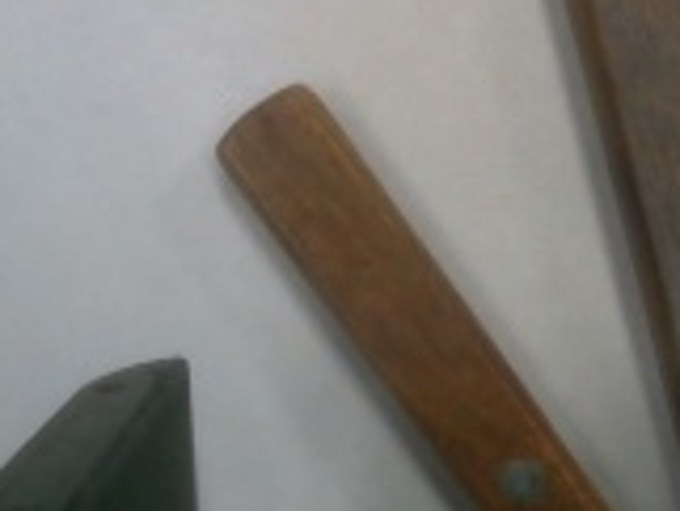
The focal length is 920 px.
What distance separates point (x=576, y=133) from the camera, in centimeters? 13.3 centimeters.
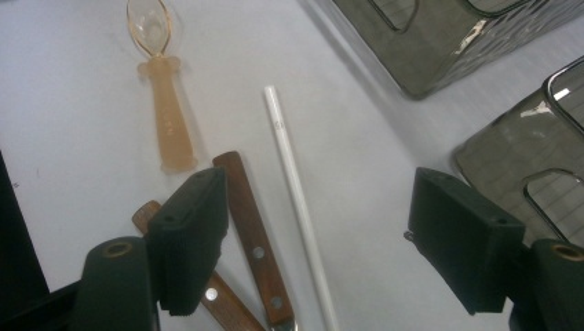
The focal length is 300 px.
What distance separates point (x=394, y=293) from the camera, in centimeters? 16.8 centimeters.
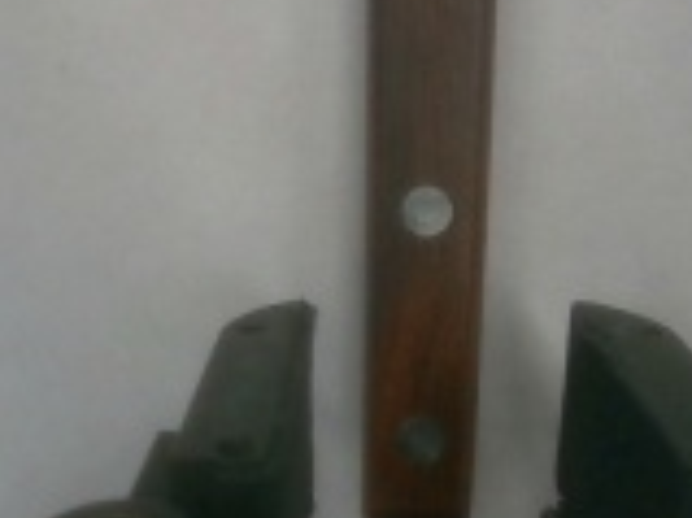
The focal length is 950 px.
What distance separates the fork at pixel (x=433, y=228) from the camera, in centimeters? 11.2 centimeters.
